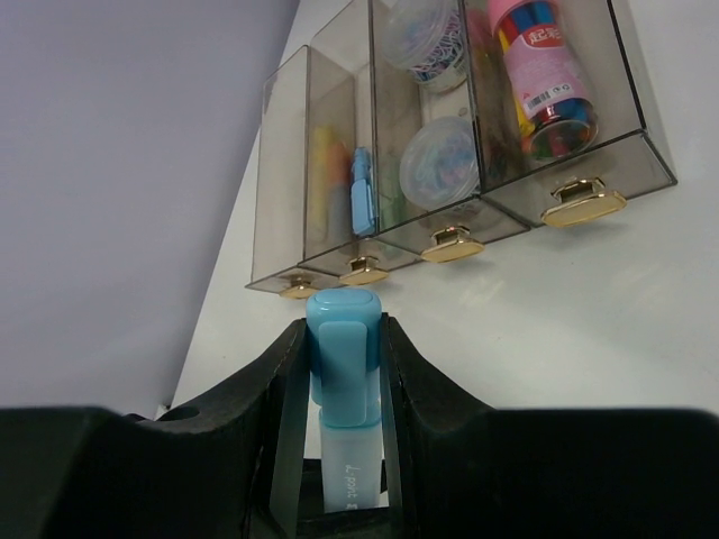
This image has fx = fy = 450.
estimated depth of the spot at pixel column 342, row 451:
159 mm
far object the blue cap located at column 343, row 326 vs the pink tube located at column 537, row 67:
the pink tube
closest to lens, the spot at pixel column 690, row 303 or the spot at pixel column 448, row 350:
the spot at pixel column 690, row 303
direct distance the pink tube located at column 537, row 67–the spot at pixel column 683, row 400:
187 mm
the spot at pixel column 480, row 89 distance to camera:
261 mm
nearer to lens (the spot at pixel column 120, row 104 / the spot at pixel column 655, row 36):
the spot at pixel column 655, row 36
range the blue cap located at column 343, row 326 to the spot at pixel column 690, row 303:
182 mm
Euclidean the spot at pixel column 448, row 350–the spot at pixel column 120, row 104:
461 mm
